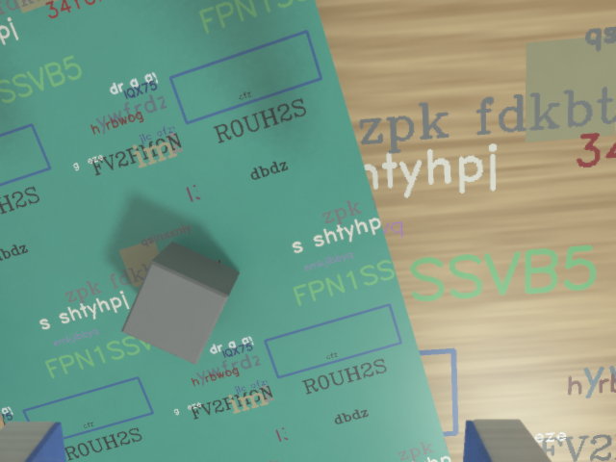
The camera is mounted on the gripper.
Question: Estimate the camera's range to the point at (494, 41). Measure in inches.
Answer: 7.6 in

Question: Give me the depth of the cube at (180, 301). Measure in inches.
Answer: 6.9 in

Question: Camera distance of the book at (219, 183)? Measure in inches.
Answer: 7.6 in

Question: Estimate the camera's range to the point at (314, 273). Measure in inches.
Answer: 7.9 in

